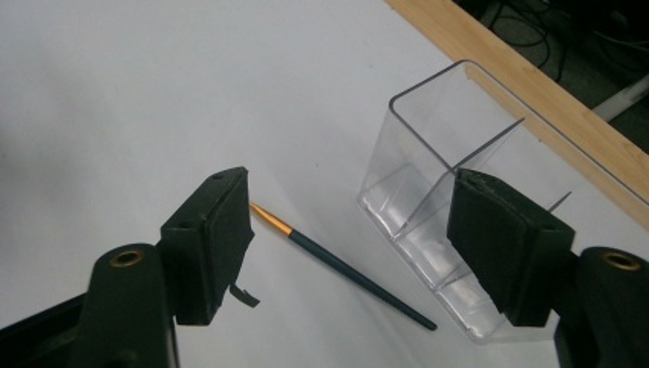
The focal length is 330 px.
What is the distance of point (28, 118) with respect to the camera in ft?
0.85

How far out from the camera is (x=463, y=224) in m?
0.10

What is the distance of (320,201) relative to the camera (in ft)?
0.80

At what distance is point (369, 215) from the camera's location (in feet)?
0.78

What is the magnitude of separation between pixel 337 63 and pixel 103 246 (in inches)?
9.41

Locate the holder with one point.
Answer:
(427, 138)

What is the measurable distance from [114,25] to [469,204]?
361 millimetres

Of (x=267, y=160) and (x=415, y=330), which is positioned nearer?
(x=415, y=330)

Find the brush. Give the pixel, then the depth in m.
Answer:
[337,266], 0.217 m

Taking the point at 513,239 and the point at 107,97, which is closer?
the point at 513,239

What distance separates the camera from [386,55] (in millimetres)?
320

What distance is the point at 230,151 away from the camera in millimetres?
258

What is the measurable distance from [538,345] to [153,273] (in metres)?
0.24

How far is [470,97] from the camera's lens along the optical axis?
7.19 inches

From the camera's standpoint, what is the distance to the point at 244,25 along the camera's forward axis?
0.33 meters

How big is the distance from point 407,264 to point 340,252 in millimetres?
46

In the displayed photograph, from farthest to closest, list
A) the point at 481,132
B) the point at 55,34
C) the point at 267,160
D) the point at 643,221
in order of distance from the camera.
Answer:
the point at 55,34, the point at 267,160, the point at 481,132, the point at 643,221

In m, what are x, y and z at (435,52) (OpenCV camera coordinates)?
(0.110, -0.129, 0.327)

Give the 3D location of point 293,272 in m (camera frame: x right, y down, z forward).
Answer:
(-0.020, 0.058, 0.219)
